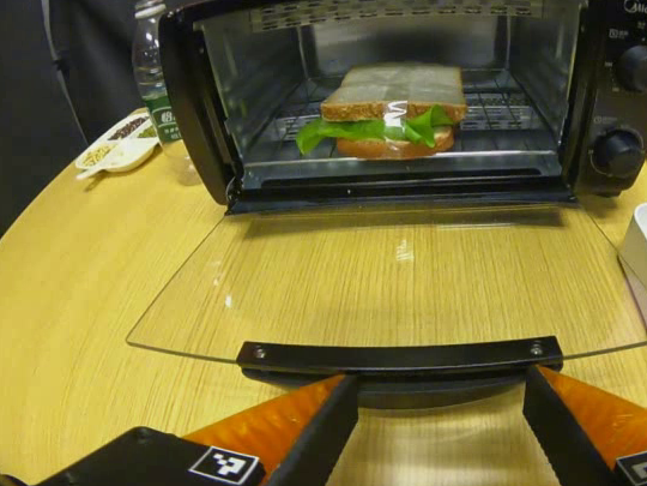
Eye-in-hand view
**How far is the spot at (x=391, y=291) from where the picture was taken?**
240mm

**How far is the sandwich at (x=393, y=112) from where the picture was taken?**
246mm

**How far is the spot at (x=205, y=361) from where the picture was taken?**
235mm

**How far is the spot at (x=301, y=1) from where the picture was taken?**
182mm

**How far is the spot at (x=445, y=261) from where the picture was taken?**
246mm

